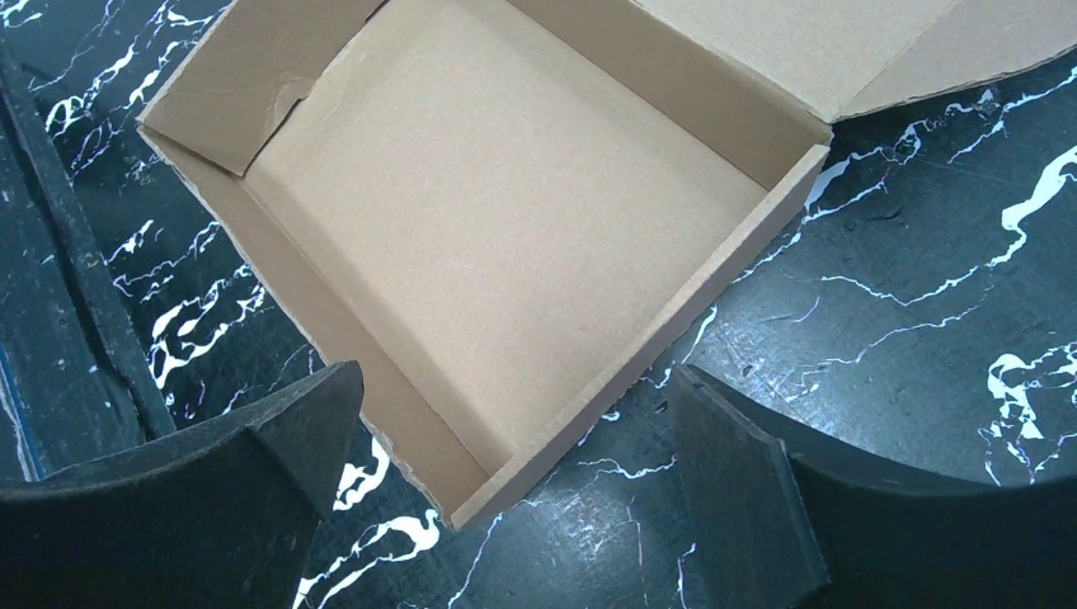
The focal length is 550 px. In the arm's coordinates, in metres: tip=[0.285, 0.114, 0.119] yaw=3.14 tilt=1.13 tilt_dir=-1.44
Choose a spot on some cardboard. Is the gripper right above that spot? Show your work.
Cardboard: pixel (536, 165)
Going straight down, the gripper lands at: (585, 401)
Gap right in the picture ≈ -0.019 m
Gap up in the picture ≈ 0.116 m
Picture right, in the arm's axes = (cos(yaw), sin(yaw)) = (cos(3.14), sin(3.14)) = (-1.000, 0.002)
Picture up, in the arm's axes = (-sin(yaw), cos(yaw)) = (-0.002, -1.000)
Move = gap right · picture right + gap up · picture up = -0.019 · (-1.000, 0.002) + 0.116 · (-0.002, -1.000) = (0.019, -0.116) m
Target = tip + move = (0.285, 0.114) + (0.019, -0.116) = (0.304, -0.002) m
Length of the move = √(0.019² + (-0.116)²) = 0.118 m
Lined up (within 0.02 m)? 0.118 ≥ 0.02, so no
